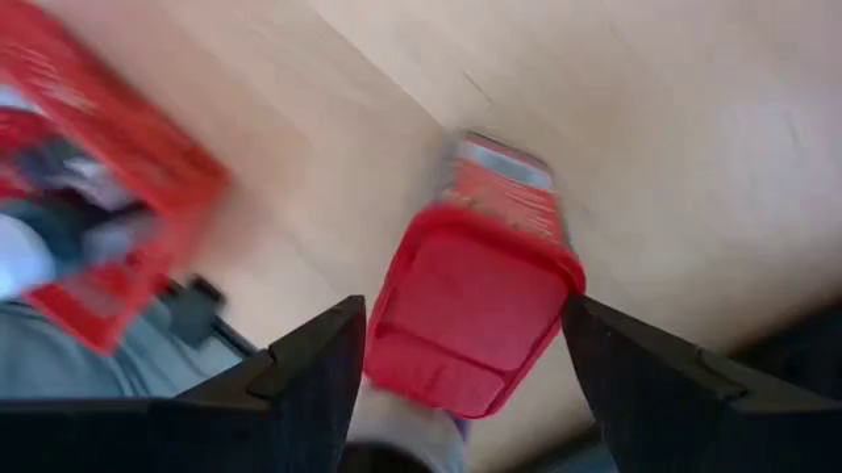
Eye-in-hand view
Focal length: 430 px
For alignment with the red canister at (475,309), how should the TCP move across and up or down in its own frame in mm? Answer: 3 to the right, 1 up
